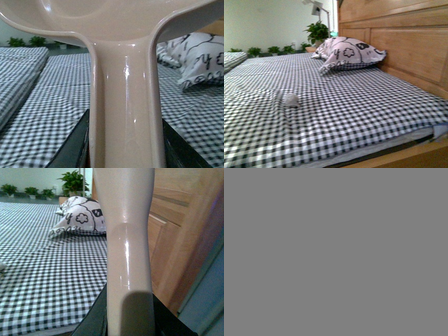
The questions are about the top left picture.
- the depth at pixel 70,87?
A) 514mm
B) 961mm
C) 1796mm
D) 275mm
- B
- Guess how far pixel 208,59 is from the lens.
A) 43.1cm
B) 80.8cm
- B
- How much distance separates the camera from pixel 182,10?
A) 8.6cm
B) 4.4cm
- A
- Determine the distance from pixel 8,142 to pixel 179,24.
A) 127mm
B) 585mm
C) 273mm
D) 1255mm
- B
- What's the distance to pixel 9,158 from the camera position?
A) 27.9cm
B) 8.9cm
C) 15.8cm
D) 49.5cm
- D
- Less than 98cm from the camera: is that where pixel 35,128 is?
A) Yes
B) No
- A
